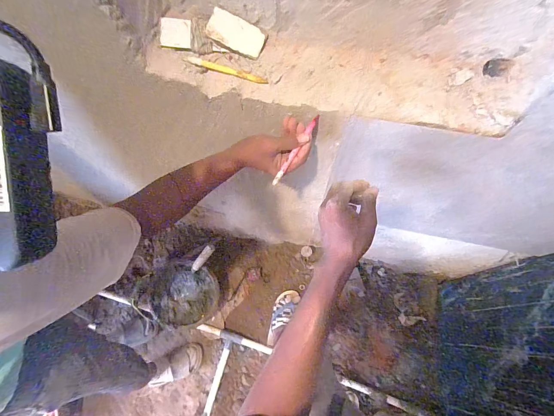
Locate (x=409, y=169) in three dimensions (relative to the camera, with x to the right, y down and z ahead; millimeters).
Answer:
(249, -72, 542)

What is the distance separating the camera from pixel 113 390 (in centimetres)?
114.9

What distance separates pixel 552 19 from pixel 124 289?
60.71 inches

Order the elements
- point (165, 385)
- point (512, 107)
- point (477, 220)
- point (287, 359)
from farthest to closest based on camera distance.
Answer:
point (165, 385) > point (477, 220) > point (512, 107) > point (287, 359)

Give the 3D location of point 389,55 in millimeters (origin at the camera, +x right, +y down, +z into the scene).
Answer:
(184, -249, 472)

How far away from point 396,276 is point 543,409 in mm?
652

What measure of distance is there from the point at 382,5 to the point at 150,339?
137.7 centimetres

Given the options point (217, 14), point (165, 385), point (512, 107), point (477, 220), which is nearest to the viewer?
point (512, 107)

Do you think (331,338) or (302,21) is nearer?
(302,21)

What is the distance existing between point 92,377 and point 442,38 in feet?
3.384

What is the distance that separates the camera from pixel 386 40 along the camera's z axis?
1.482ft

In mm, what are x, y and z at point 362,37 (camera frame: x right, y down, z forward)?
(135, -269, 456)

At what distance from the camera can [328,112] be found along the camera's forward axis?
0.465 metres

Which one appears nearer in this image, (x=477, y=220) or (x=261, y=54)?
(x=261, y=54)

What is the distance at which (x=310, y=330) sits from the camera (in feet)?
1.229

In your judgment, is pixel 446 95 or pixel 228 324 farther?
pixel 228 324

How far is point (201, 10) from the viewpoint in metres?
0.493

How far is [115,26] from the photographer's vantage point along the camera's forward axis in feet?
1.338

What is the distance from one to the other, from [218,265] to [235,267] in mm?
83

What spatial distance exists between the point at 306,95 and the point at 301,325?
35.3cm

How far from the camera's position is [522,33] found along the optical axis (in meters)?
0.406

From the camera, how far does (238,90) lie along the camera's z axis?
47.5cm

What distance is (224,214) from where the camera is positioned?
4.161ft
